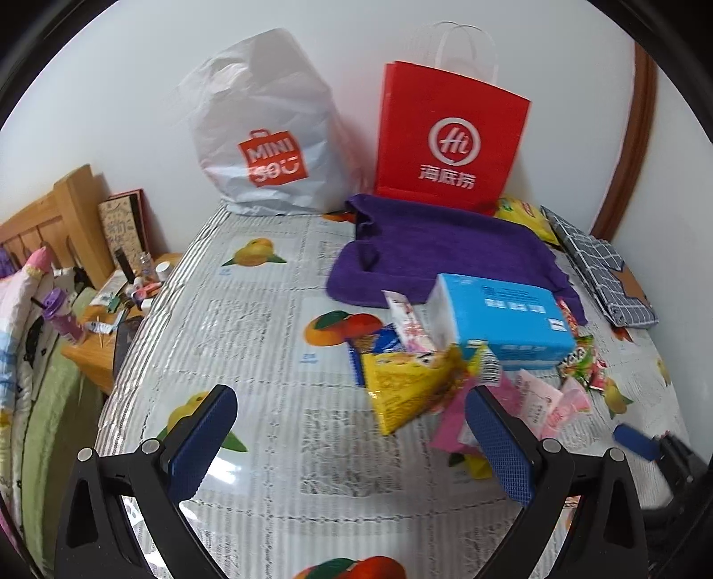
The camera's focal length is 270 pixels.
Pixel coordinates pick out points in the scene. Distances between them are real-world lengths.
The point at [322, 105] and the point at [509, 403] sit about sixteen inches from each other.
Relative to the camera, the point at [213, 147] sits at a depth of thirteen inches.
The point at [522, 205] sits nineteen inches from the camera.
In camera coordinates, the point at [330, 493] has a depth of seven inches.
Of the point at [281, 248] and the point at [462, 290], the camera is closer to the point at [462, 290].
